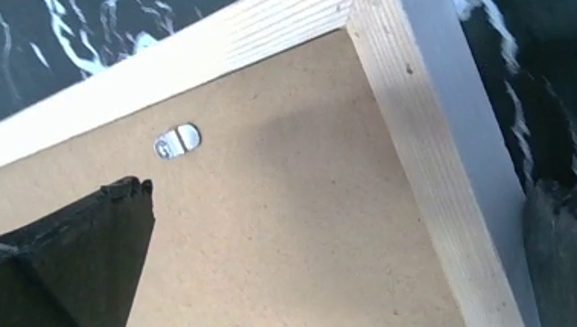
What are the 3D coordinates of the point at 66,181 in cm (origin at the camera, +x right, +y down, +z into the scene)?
(-8.2, 0.6, 26.0)

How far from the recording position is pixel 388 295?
0.582 feet

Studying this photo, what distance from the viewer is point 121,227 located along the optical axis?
0.136m

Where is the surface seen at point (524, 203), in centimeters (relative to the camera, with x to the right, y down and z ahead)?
(5.4, 0.9, 14.7)

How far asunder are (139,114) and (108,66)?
29mm

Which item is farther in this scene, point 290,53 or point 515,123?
point 290,53

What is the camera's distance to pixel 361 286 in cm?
18.3

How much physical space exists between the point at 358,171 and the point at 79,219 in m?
0.072

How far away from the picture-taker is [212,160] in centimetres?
20.2

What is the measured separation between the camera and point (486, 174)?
141mm

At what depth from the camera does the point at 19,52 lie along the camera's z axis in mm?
264

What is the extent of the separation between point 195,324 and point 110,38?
0.103 m

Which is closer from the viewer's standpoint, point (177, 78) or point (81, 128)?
point (177, 78)

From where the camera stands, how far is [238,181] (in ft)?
0.649

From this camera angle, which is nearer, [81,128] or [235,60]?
[235,60]

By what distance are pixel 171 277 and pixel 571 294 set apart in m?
0.157

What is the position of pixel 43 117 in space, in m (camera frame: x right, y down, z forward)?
(-0.087, -0.017, 0.248)

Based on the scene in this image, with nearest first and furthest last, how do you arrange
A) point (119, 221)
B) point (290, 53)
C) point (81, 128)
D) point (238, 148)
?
1. point (119, 221)
2. point (290, 53)
3. point (238, 148)
4. point (81, 128)

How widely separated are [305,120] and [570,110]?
0.067 m

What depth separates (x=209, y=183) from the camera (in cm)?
20.7

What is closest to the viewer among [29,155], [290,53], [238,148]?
[290,53]

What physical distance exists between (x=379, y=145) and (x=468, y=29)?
3.5 cm

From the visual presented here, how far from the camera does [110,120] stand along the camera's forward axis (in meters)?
0.225
